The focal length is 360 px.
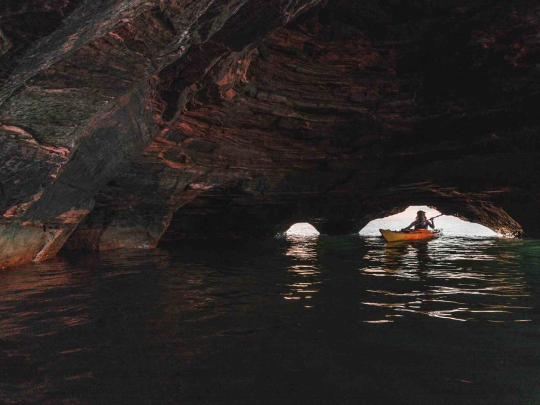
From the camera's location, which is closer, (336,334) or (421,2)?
(336,334)

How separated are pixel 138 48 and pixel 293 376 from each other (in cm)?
432

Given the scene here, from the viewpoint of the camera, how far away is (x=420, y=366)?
2.58m

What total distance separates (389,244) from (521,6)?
893cm

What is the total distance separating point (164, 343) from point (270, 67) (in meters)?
9.20

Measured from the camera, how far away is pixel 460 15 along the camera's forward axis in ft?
30.8

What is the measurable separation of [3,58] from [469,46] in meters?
10.9

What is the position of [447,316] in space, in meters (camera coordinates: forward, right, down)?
(3.80, 1.89, 1.22)

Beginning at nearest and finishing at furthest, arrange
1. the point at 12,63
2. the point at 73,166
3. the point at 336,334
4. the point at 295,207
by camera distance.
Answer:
the point at 336,334 < the point at 12,63 < the point at 73,166 < the point at 295,207

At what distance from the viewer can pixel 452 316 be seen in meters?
3.78

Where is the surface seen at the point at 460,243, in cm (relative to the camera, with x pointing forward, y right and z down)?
(1525, 818, 174)

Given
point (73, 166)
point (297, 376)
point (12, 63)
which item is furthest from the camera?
point (73, 166)

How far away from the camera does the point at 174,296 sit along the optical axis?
16.3 ft

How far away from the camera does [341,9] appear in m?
9.66

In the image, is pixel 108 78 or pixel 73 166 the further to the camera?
pixel 73 166

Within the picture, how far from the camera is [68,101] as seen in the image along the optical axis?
508 centimetres

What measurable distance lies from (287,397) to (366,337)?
1256 mm

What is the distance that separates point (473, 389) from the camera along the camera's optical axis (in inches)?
88.4

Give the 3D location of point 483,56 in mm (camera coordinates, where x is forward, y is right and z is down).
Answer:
(10168, 6122, -4192)

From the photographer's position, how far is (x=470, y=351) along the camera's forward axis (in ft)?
9.26

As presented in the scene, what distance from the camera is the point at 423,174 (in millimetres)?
15089

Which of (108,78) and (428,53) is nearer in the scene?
(108,78)

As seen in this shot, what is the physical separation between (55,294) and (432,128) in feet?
40.3
